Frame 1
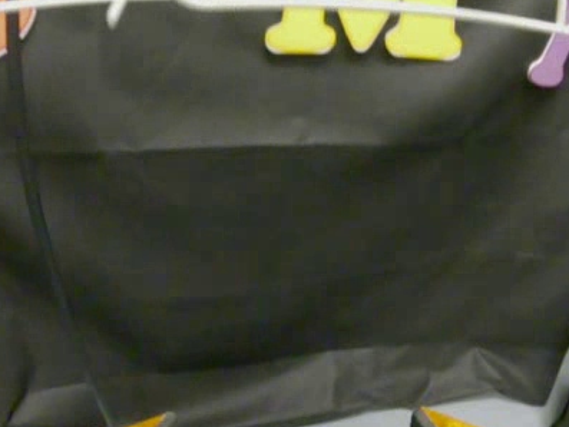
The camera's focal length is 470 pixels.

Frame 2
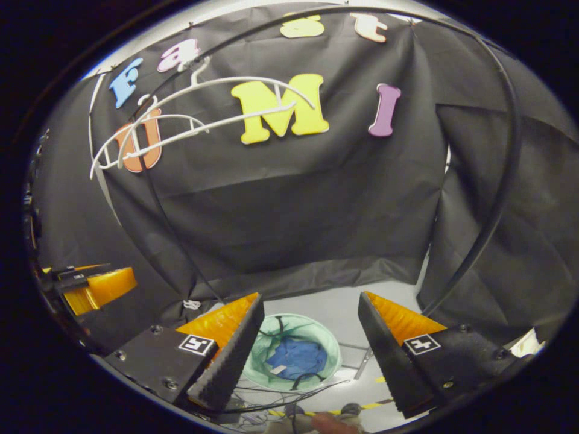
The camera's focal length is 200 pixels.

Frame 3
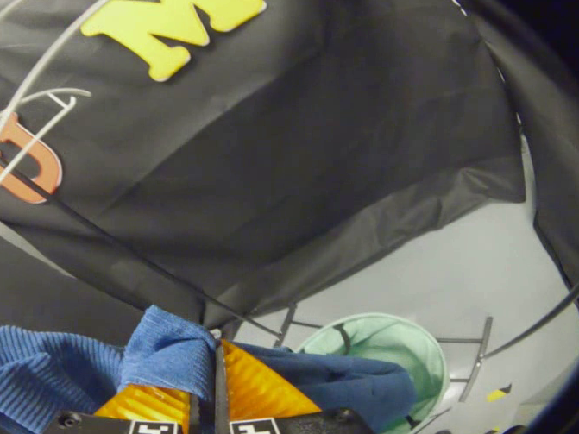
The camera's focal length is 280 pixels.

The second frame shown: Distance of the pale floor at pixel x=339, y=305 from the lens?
~1.089 m
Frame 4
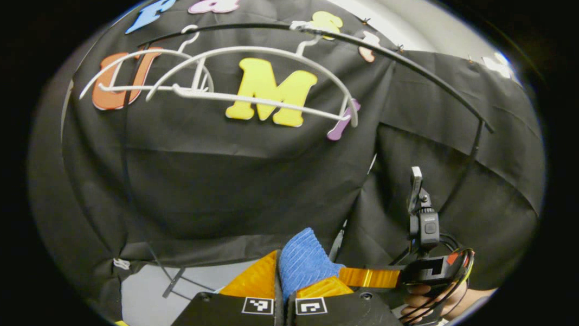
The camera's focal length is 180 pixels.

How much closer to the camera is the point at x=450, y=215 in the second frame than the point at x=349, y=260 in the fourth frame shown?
0.298 m
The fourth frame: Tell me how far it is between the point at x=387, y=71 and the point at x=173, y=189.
~1.261 m
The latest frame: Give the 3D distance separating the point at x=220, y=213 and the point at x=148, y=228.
~0.402 m
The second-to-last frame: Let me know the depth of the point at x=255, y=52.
~0.532 m
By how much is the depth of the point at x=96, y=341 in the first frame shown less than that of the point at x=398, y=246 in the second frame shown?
0.246 m
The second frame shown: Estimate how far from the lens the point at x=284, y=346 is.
~0.594 m
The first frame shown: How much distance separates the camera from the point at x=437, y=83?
~0.673 m
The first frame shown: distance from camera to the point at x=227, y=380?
~0.986 m
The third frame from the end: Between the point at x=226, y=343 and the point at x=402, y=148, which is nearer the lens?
the point at x=226, y=343
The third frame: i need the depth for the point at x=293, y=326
~1.133 m
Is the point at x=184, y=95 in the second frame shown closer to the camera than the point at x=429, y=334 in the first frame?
yes
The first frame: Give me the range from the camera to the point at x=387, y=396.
~1.113 m
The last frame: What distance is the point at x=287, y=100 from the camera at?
~0.640 m
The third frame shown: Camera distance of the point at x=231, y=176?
~0.755 m
